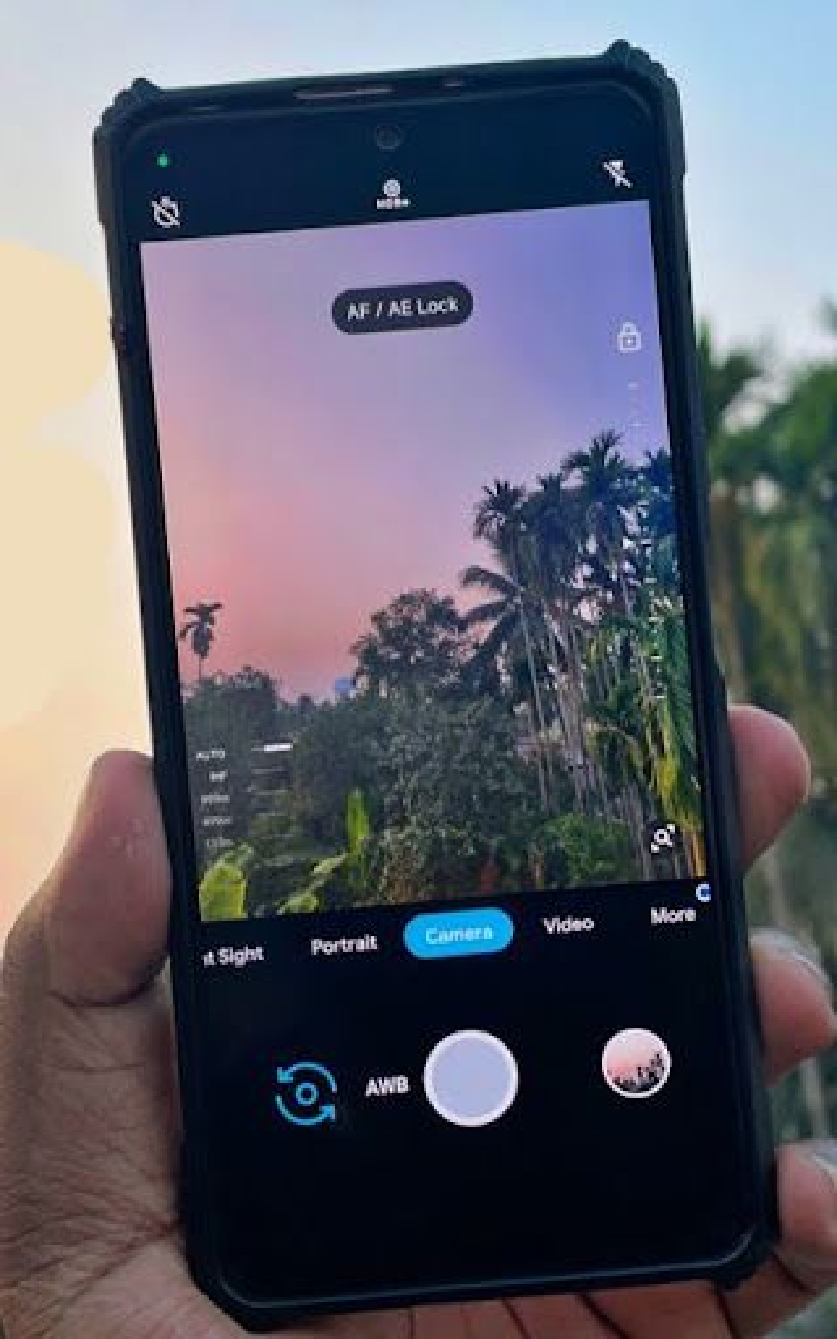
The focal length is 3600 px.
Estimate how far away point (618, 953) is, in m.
0.487
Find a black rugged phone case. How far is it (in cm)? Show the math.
Pixel: (168, 691)
Edge pixels: (367, 74), (482, 1288)
Span in the image = √((482 − 367)² + (1288 − 74)²) = 1219 px
True span ≈ 16.5 cm
Distance from the camera = focal length × true span ÷ span in the image = 3600 × 16.5 ÷ 1219 = 48.7 cm
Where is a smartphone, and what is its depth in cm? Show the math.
Pixel: (430, 681)
Edge pixels: (377, 74), (493, 1288)
Span in the image = √((493 − 377)² + (1288 − 74)²) = 1220 px
True span ≈ 16.5 cm
Distance from the camera = focal length × true span ÷ span in the image = 3600 × 16.5 ÷ 1220 = 48.7 cm
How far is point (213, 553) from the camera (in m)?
0.488
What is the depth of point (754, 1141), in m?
0.482
